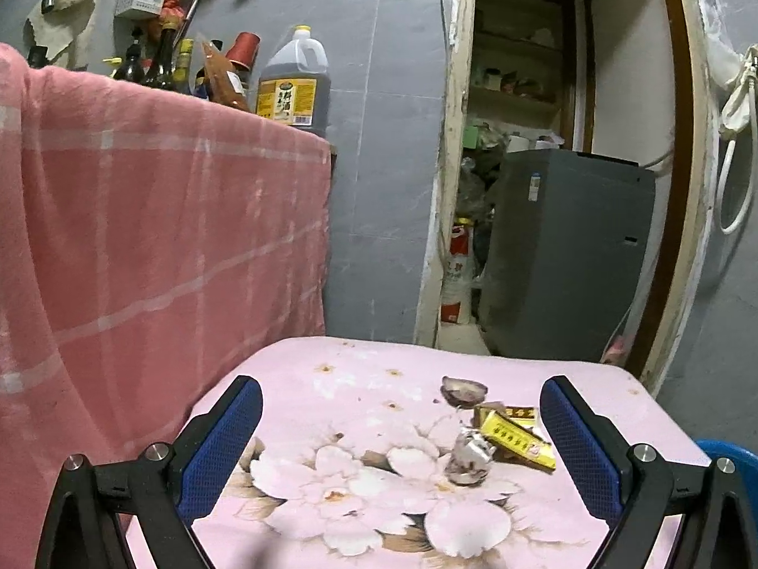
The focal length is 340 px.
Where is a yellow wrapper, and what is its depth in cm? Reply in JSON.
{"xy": [516, 438], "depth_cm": 21.9}
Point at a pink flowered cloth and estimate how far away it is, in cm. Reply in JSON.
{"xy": [374, 536], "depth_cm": 15.1}
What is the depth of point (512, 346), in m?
1.182
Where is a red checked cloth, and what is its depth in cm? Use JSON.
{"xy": [134, 219], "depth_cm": 15.7}
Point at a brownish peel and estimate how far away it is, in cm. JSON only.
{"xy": [463, 390], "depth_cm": 29.5}
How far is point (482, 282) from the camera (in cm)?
160.1
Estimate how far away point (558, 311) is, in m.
1.117
